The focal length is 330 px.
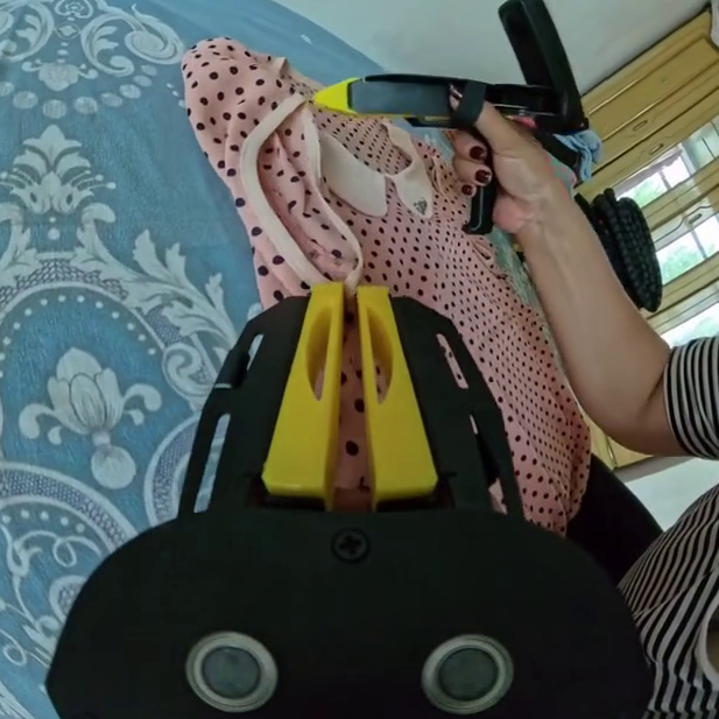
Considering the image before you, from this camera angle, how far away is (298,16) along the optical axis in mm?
522

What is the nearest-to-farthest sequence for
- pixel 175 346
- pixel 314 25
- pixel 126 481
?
1. pixel 126 481
2. pixel 175 346
3. pixel 314 25

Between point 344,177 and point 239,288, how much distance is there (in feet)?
0.778

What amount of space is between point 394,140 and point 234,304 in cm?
55.5

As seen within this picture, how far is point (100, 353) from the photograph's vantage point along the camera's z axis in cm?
16.1

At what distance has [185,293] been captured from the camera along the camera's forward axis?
211mm

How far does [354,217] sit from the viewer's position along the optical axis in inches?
14.64

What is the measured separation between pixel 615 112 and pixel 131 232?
2.576 meters

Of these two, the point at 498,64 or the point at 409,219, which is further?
the point at 498,64

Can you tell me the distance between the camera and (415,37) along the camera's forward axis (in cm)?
75.9

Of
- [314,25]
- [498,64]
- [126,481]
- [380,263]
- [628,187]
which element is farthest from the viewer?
[628,187]

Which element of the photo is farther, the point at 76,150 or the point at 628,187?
the point at 628,187

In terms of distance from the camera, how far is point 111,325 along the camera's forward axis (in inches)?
6.64

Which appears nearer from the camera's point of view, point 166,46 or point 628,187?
point 166,46

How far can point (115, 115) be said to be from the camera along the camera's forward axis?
18.8 cm

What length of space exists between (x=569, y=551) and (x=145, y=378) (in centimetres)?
21.5

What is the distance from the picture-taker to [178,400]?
190 millimetres

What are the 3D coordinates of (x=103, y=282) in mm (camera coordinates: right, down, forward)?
(-167, -43, 169)

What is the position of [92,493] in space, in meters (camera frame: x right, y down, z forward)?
(-0.141, 0.080, 0.136)

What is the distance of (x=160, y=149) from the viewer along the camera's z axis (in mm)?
217

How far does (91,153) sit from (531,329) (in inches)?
29.88

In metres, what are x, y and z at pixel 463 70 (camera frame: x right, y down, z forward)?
(0.464, -1.202, 0.992)

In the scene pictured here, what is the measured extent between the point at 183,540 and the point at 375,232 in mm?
391
